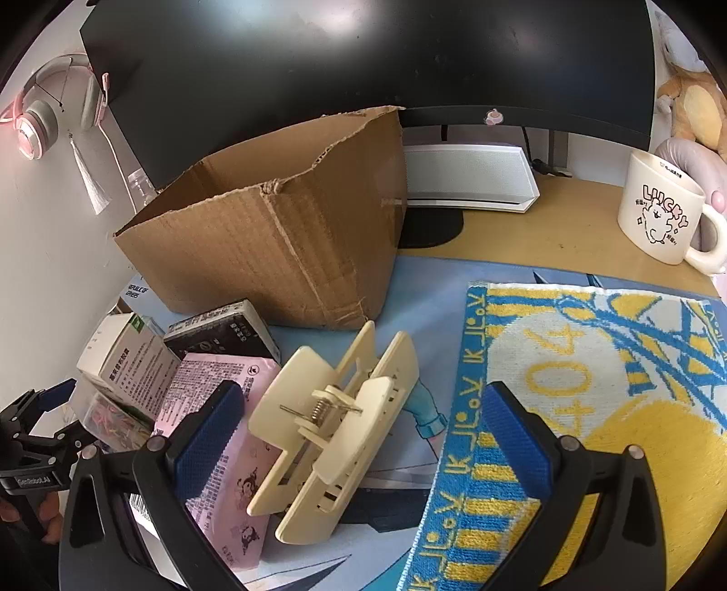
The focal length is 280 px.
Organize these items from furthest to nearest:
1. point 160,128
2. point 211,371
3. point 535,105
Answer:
point 160,128 > point 535,105 > point 211,371

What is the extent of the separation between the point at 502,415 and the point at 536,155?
0.396m

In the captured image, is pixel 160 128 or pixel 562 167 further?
pixel 562 167

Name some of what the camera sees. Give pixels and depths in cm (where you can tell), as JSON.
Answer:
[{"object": "yellow-and-blue towel", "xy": [591, 408], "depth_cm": 10.1}, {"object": "black monitor", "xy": [363, 59]}, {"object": "pink printed packet", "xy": [247, 471], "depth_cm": 9.5}, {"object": "black printed packet", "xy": [226, 328], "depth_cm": 14.2}, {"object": "cream plastic spring clip", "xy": [338, 425], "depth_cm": 9.4}]

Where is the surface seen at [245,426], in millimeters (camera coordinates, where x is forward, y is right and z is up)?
(104, -50, -53)

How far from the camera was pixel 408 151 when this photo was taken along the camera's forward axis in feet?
0.752

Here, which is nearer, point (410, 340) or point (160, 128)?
point (410, 340)

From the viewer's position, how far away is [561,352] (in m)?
0.128

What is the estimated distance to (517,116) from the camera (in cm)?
16.6

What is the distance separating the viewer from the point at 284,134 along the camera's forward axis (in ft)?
0.727

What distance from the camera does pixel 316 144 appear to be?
0.225 m

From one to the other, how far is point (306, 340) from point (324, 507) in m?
0.110

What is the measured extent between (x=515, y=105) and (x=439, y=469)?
0.257 meters

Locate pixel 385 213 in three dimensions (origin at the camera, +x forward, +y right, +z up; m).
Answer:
(0.172, 0.015, 0.056)

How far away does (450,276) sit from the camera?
194mm

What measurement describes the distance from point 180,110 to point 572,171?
52.2cm

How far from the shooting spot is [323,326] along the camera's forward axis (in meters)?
0.167

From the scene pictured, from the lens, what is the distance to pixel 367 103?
194 millimetres
